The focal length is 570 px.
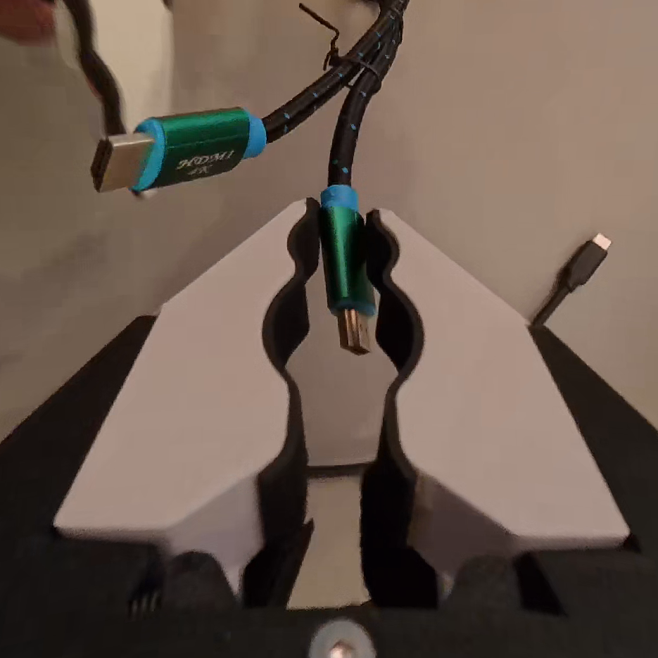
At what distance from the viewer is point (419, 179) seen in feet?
0.860

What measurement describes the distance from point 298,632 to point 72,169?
0.247 m

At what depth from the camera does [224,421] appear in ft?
0.257

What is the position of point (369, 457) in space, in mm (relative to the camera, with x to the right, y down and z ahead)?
(17, 50, 238)

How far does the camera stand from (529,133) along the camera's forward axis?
0.271 m

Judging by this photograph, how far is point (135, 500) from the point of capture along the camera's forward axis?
0.070 meters

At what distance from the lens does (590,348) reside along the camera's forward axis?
0.830 ft

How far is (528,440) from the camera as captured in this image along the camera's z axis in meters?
0.076

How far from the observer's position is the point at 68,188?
0.249m

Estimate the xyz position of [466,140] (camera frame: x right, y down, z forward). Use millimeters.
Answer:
(68, -94, 267)

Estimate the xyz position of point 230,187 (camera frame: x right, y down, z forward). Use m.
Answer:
(-0.045, -0.066, 0.254)

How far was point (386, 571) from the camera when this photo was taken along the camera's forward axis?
231mm

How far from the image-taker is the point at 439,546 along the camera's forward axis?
7.4 centimetres
